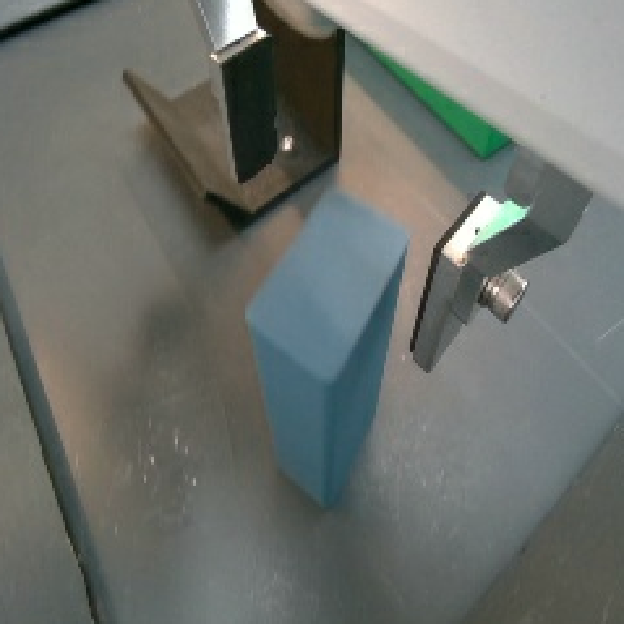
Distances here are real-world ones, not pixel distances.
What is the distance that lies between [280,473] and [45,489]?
10.8cm

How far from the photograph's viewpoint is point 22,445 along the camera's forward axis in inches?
7.56

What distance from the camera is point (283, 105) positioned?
31.5cm

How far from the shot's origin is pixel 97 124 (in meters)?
0.32

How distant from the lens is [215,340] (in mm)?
234

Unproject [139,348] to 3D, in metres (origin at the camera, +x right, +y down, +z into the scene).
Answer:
(-0.099, 0.016, 0.233)

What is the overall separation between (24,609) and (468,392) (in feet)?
0.69

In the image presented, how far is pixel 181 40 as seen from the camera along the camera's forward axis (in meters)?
0.37

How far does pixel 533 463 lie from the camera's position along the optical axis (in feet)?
0.65

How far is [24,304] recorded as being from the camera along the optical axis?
24.8 centimetres

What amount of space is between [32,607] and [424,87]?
336 mm

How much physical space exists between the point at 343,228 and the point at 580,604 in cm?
13.6

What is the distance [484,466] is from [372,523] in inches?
2.38

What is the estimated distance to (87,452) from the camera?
0.679 ft

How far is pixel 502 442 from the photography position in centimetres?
20.4

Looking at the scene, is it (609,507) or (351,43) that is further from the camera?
(351,43)

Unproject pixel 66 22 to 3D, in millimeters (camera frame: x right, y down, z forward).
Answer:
(-235, -209, 391)

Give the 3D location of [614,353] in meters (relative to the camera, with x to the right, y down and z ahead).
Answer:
(0.170, 0.018, 0.225)

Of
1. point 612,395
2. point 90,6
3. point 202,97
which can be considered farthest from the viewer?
point 90,6

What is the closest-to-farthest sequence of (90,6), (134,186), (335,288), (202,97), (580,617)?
(335,288)
(580,617)
(134,186)
(202,97)
(90,6)

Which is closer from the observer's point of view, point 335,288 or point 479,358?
point 335,288

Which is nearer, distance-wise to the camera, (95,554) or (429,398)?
(95,554)

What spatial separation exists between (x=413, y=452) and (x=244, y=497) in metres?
0.09
